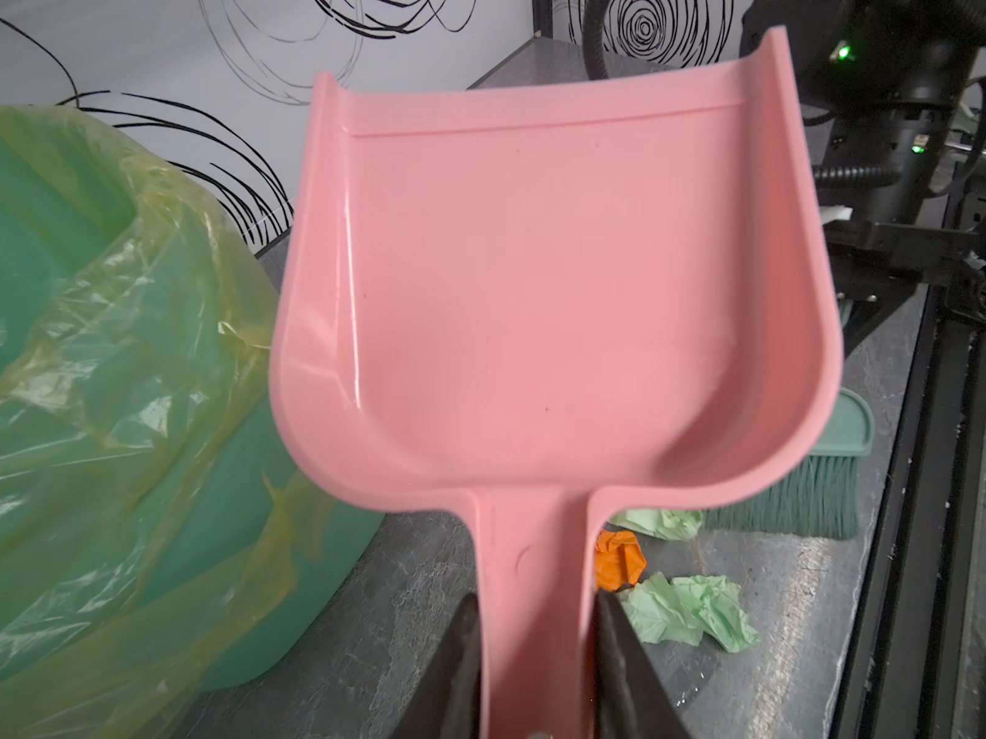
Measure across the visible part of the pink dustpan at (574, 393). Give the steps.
Real size ≈ 12.5 cm
Edges: (279, 424), (839, 367)
Apparent size = sqrt((839 - 279)^2 + (424 - 367)^2) = 563 px
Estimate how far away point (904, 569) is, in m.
0.311
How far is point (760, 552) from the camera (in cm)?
32.3
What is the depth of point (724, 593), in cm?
30.8
